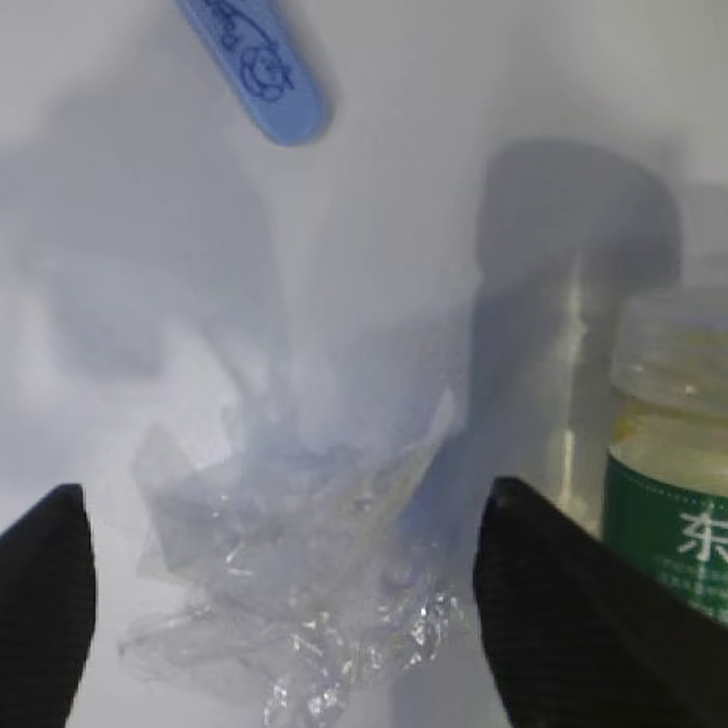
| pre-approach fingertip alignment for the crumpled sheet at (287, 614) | Right 0.2 cm / down 6.4 cm |
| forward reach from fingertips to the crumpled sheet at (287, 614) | 4.3 cm |
